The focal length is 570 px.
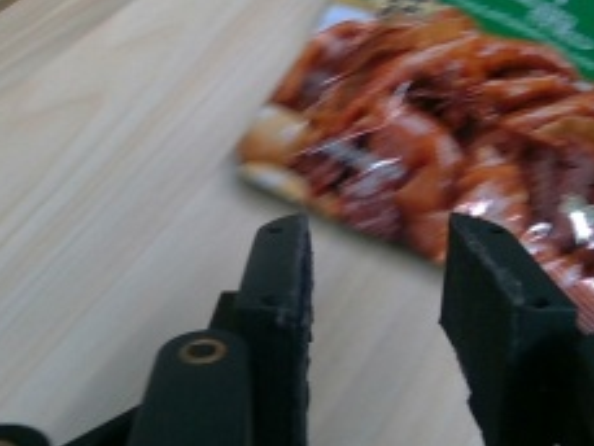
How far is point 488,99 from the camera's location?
0.187 meters

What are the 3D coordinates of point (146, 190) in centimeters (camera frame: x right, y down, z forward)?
(-4.6, -1.0, 17.5)

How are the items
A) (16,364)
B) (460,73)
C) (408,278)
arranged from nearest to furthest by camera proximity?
(16,364), (408,278), (460,73)

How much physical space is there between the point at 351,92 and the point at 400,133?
0.023 m

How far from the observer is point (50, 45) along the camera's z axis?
196 mm

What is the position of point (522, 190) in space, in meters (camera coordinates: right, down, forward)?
(0.070, -0.010, 0.171)

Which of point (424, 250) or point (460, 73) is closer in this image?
point (424, 250)

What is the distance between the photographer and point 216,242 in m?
0.169

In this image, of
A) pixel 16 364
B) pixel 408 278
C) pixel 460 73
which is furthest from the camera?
pixel 460 73

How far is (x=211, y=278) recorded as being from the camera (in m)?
0.164

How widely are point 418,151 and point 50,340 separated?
0.390ft

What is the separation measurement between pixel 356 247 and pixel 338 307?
0.020m

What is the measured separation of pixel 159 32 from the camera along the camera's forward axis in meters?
0.203

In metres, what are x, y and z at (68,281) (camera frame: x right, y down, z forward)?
(-0.063, 0.016, 0.160)

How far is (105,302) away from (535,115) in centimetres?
14.9

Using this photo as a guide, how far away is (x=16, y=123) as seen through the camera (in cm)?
18.1

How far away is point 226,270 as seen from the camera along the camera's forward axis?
0.166 m

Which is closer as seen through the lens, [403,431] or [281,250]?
[281,250]

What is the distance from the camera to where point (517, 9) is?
0.210 meters

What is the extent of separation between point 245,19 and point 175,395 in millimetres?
175

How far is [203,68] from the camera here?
0.650ft

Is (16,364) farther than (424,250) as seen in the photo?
No
